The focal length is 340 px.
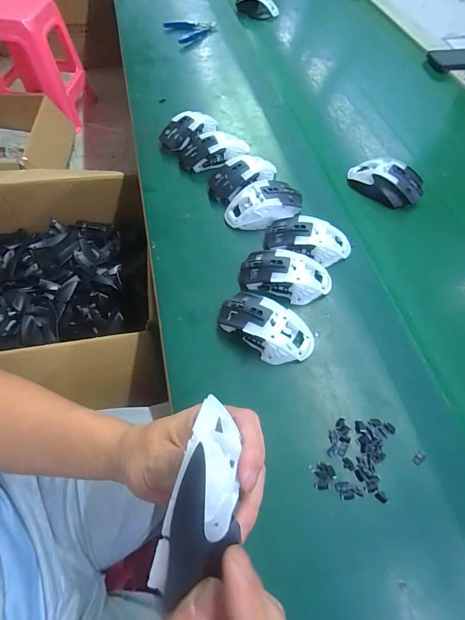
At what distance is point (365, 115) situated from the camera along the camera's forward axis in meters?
0.66

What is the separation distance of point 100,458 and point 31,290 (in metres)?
0.48

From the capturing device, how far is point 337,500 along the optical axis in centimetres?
32.7

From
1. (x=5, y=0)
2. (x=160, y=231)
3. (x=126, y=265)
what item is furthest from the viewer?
(x=5, y=0)

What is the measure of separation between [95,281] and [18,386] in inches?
14.22

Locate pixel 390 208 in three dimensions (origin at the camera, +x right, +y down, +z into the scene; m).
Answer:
(0.247, -0.158, 0.524)

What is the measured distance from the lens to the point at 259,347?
0.40 meters

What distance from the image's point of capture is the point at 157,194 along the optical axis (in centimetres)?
53.5

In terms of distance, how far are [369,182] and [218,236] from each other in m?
0.26

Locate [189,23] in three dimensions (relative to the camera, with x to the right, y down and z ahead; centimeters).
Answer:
(-10.3, -68.3, 80.0)

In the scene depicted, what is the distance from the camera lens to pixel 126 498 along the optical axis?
39.9 centimetres

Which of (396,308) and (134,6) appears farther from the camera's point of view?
(134,6)

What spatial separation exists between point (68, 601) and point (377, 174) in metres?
0.68

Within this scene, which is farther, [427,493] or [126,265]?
[126,265]

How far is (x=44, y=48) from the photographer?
1.48m

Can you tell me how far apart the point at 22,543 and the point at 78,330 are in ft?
1.12

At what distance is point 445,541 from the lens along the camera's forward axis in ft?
1.01

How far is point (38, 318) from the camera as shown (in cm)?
60.8

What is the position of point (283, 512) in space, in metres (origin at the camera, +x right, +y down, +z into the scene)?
(0.050, 0.200, 0.331)

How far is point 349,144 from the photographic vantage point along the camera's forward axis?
1.976ft

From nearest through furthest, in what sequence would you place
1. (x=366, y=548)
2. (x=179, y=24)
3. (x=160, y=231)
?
1. (x=366, y=548)
2. (x=160, y=231)
3. (x=179, y=24)

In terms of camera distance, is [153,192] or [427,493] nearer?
[427,493]

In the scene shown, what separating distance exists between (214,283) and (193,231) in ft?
0.33
